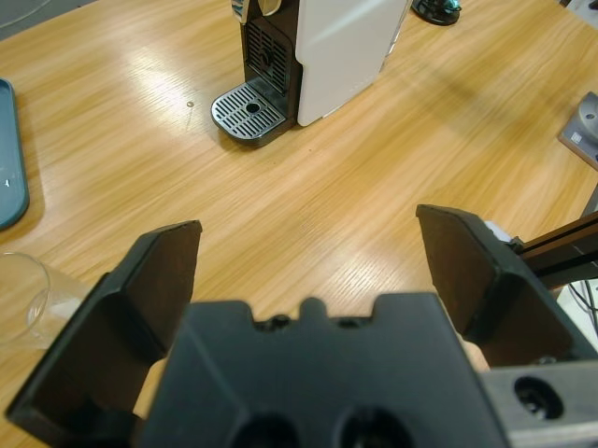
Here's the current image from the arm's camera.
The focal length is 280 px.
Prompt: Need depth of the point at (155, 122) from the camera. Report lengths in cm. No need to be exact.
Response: 37

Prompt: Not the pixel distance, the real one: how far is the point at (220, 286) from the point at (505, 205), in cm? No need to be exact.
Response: 41

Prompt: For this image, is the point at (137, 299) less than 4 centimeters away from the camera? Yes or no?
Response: no

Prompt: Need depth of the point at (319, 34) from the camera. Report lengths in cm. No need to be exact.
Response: 28

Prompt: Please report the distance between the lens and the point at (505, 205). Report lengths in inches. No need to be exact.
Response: 16

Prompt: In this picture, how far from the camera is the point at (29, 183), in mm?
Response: 318

